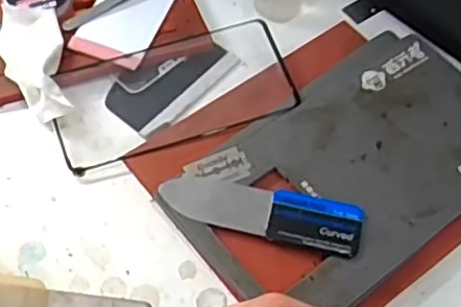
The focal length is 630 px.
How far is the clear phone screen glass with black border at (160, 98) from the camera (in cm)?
41.9
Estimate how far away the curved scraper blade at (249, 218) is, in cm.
38.2
